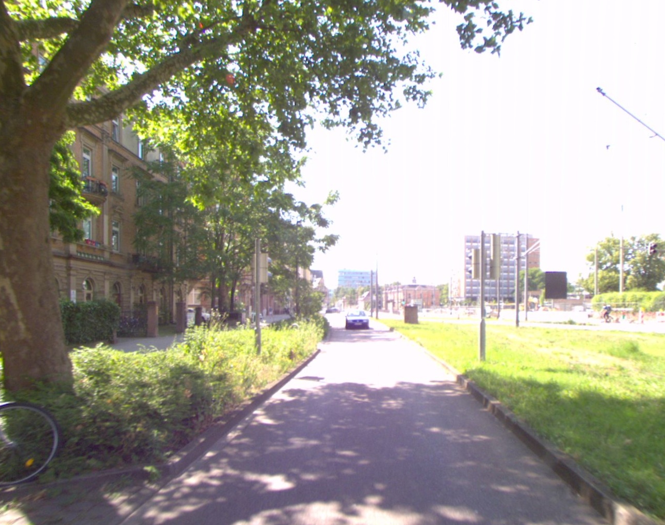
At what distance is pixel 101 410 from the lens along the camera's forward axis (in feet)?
17.1

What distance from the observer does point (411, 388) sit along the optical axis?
9172 millimetres

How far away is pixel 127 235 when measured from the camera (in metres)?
33.9

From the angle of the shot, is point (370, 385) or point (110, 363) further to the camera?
point (370, 385)

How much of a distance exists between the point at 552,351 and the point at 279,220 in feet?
82.8

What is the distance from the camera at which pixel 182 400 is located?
214 inches

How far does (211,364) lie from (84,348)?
1033cm

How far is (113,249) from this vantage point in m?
31.9

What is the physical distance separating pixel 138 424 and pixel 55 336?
184cm

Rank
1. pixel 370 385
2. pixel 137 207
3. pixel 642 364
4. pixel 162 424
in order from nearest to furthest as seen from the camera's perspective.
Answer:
1. pixel 162 424
2. pixel 370 385
3. pixel 642 364
4. pixel 137 207

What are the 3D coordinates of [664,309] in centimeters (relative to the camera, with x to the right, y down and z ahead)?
(2974, 414, 4014)

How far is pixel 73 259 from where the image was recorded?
89.0 feet

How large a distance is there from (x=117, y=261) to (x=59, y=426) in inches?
1194

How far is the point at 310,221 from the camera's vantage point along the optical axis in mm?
38619

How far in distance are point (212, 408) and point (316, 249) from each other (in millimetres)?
30582

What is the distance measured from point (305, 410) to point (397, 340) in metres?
15.6

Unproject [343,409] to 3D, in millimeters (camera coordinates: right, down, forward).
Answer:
(198, 2397, 7470)

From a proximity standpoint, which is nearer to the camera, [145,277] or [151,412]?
[151,412]

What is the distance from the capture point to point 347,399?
8.39 meters

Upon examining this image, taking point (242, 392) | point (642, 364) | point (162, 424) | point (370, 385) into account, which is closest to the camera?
point (162, 424)

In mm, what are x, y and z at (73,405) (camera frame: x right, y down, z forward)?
(-2831, 1578, 5243)

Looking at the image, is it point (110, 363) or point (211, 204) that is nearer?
point (110, 363)

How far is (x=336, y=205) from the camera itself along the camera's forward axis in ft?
125
